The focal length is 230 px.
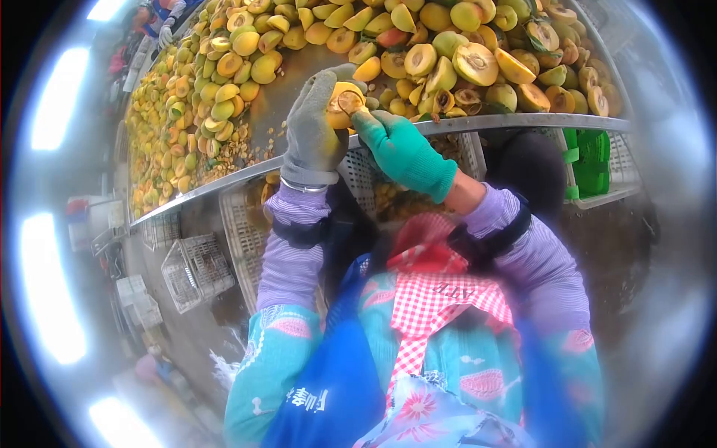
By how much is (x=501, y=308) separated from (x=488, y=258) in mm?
95

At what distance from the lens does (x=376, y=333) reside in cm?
21.5

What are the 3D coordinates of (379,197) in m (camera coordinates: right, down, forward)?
(0.037, -0.085, 0.784)

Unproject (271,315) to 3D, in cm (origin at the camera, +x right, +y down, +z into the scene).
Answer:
(-12.1, 11.6, 25.0)

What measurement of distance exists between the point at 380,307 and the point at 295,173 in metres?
0.179

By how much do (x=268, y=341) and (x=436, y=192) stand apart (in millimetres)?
243

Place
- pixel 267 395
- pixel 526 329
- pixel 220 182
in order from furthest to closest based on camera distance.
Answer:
pixel 220 182 > pixel 526 329 > pixel 267 395

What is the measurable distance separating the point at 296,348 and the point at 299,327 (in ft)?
0.115

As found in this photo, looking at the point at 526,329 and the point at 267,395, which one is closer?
the point at 267,395

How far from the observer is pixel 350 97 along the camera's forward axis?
0.246m

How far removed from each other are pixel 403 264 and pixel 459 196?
0.680 ft

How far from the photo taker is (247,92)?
0.446 metres

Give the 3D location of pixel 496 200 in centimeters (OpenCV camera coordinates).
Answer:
(13.8, -2.4, 21.9)

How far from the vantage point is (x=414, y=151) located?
217 millimetres

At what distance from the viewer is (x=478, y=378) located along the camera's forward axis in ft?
0.502

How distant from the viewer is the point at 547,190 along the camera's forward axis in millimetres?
239

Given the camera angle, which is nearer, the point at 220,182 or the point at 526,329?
the point at 526,329

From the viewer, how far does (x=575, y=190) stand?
36.4 cm

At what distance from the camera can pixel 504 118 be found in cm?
26.6

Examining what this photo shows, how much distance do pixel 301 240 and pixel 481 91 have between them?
339 mm

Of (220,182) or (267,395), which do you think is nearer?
(267,395)

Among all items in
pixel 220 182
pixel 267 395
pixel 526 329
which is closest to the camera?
pixel 267 395

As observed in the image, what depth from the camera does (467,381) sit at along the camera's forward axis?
154mm
